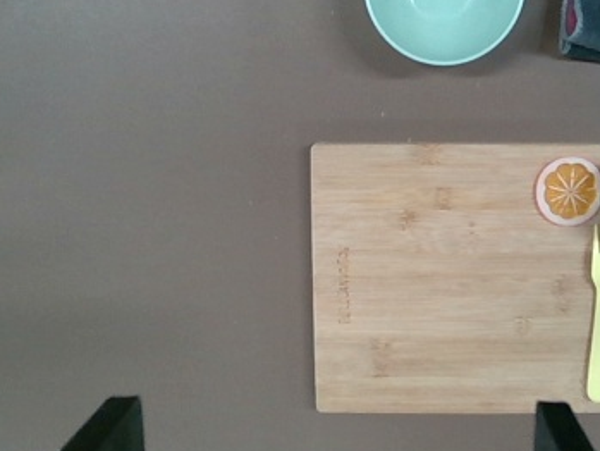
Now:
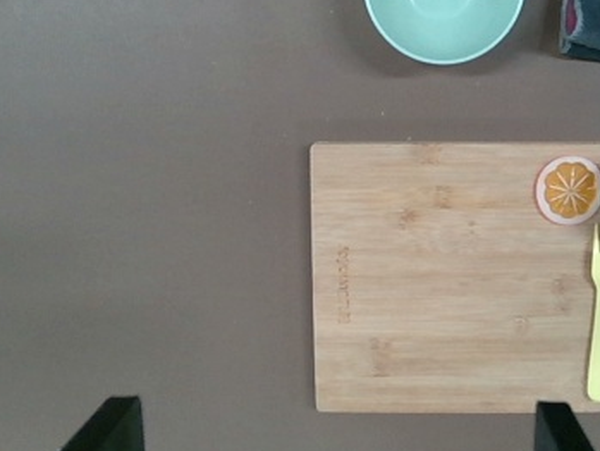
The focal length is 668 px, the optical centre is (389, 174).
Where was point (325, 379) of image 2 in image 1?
[325, 380]
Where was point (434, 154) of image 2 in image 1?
[434, 154]
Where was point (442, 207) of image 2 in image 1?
[442, 208]
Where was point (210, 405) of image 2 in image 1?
[210, 405]
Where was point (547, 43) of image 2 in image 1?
[547, 45]
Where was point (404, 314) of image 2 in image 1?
[404, 314]
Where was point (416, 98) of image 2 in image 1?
[417, 99]
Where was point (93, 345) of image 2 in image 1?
[94, 345]
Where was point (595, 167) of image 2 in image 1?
[595, 168]
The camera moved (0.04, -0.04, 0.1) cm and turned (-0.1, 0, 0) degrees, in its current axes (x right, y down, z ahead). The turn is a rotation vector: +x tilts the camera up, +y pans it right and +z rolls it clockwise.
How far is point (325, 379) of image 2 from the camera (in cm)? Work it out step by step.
Match in image 1: (325, 380)
Lens distortion: small
Corrected for the turn = (325, 380) rotated by (0.1, 0, 0) degrees = (325, 379)
Shift in x = 325 − 325 = 0 px, too small to triangulate
Depth ≈ 58.3 cm
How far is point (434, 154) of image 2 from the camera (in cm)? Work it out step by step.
Match in image 1: (434, 154)
Lens distortion: small
Corrected for the turn = (434, 154) rotated by (0.1, 0, 0) degrees = (434, 153)
Shift in y = 153 − 154 = -1 px, too small to triangulate
Depth ≈ 55.0 cm
